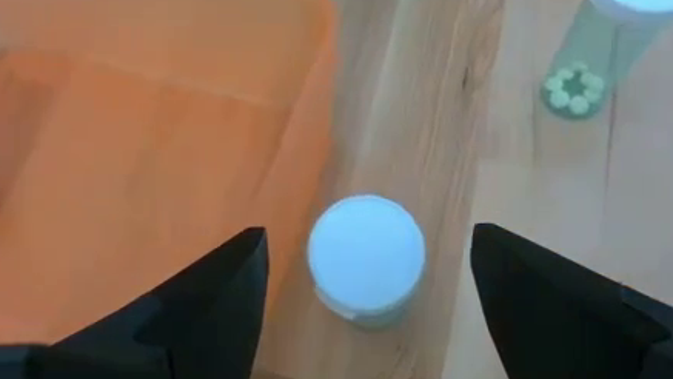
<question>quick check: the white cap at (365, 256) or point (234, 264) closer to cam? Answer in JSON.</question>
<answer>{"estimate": "point (234, 264)"}</answer>
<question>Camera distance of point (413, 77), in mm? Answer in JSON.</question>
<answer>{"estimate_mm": 199}</answer>
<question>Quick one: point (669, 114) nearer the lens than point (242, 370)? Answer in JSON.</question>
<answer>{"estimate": false}</answer>
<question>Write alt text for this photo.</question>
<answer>A gripper's two fingers sit either side of a white-capped container on a wooden surface, beside sheer orange material and another container.</answer>
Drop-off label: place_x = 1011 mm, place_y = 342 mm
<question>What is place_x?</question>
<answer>The place_x value is 1011 mm.</answer>
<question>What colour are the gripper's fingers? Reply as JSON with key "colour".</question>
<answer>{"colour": "black"}</answer>
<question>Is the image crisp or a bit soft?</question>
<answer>The image is a bit soft, with fine details slightly blurred.</answer>
